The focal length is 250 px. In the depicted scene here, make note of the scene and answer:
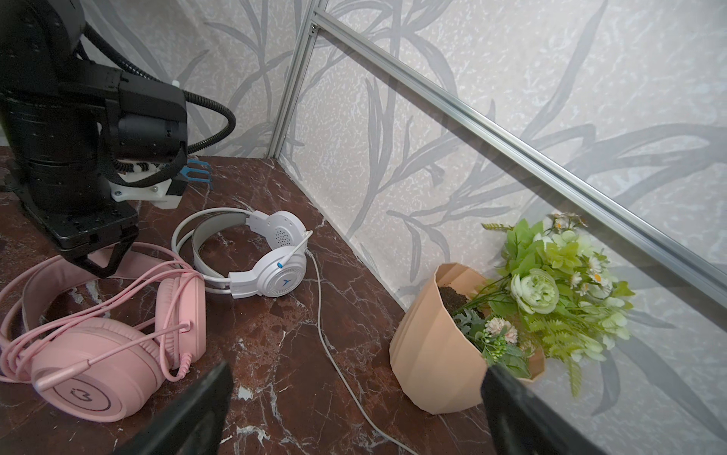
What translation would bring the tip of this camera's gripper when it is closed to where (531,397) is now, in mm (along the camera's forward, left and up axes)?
(-22, -52, 6)

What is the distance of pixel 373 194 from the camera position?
0.663m

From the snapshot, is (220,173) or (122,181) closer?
(122,181)

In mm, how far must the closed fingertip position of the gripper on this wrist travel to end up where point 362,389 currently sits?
382

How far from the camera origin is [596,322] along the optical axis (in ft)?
1.120

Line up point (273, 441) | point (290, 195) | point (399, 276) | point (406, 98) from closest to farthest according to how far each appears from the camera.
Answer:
1. point (273, 441)
2. point (406, 98)
3. point (399, 276)
4. point (290, 195)

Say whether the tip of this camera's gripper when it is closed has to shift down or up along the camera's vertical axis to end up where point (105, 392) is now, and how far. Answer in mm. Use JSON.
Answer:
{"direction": "down", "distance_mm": 91}

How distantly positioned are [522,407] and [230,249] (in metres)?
0.518

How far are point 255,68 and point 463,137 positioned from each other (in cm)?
56.1

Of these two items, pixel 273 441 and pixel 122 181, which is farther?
pixel 273 441

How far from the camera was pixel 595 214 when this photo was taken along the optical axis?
37.1 cm

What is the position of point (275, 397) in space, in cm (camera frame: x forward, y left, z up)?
(35.6, 10.9, -21.9)

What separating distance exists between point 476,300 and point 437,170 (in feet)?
0.854

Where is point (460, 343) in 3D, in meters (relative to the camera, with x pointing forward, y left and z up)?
(0.341, -0.142, -0.142)

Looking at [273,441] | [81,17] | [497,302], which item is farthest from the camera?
[497,302]

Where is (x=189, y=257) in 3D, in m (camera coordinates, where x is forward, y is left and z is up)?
(0.448, 0.287, -0.046)

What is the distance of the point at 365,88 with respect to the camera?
2.075 feet

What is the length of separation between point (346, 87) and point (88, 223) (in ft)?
1.929

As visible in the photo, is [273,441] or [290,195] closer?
[273,441]

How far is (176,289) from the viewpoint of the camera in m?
0.298

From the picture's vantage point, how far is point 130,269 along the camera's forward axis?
367 millimetres

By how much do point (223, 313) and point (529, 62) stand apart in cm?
63.0

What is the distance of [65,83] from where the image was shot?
0.188 meters

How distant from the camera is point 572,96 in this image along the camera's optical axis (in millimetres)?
399

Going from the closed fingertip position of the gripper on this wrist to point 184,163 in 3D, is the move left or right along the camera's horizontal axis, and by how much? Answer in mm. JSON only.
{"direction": "left", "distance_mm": 175}

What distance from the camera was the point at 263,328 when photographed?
41.7cm

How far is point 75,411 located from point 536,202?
66.5 centimetres
